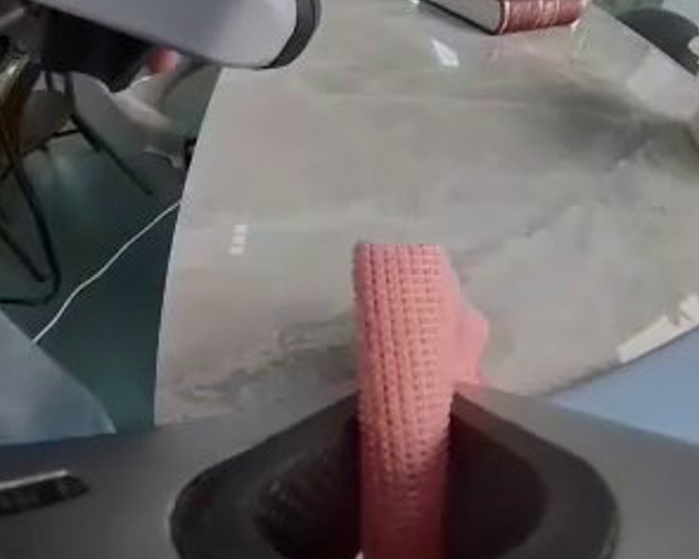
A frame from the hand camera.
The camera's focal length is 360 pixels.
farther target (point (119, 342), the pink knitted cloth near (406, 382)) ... Point (119, 342).
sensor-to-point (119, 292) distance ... 103.8 cm.
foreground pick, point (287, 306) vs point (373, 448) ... Point (373, 448).
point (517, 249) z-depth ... 18.3 cm.
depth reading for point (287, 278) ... 17.3 cm.
